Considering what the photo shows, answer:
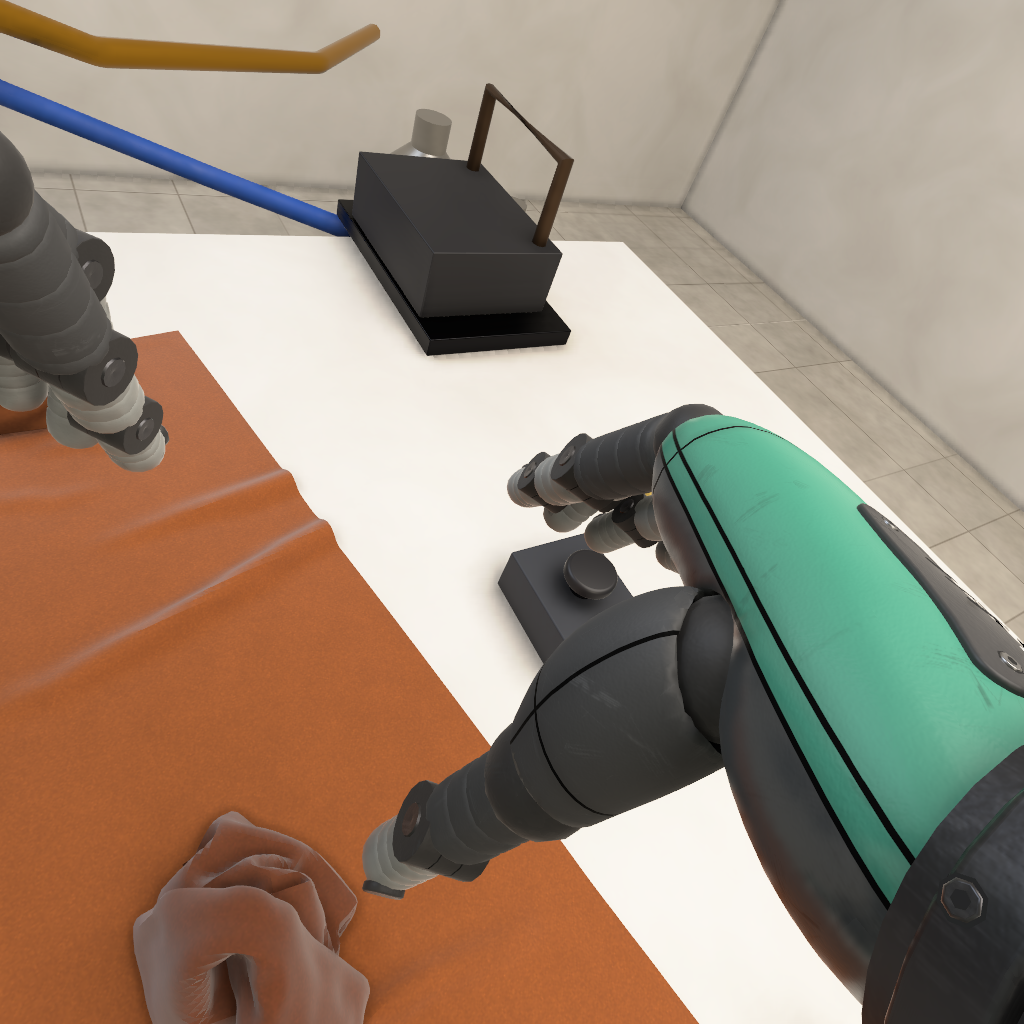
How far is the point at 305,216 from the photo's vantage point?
98.1cm

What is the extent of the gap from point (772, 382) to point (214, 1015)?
2.67 m

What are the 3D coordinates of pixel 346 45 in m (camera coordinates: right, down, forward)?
(-0.344, -0.970, 1.377)

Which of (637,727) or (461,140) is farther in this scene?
(461,140)

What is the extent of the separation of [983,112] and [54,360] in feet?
10.47

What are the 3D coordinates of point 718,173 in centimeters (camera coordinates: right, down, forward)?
(104.2, -170.7, 333.8)

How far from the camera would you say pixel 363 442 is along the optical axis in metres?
0.70

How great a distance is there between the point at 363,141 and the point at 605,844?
2.69m

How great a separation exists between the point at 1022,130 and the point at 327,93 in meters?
2.42

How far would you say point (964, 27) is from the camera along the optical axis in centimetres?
237.1

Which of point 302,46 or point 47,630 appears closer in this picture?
point 47,630

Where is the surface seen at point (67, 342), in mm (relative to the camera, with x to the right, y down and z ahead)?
(-81, -31, 120)

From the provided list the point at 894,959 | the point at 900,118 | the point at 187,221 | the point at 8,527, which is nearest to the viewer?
the point at 894,959

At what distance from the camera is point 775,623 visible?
3.39 inches

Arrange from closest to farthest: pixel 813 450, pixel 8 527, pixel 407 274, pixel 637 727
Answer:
pixel 637 727
pixel 8 527
pixel 407 274
pixel 813 450

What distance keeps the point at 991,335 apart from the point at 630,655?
3.06 metres

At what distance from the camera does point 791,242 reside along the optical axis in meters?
3.08

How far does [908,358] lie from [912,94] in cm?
99.6

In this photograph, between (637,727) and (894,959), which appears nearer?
(894,959)

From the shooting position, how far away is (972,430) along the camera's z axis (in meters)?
2.60

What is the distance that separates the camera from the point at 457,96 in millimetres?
2559

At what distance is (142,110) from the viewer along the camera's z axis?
2.12 m

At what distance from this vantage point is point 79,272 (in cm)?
11.6
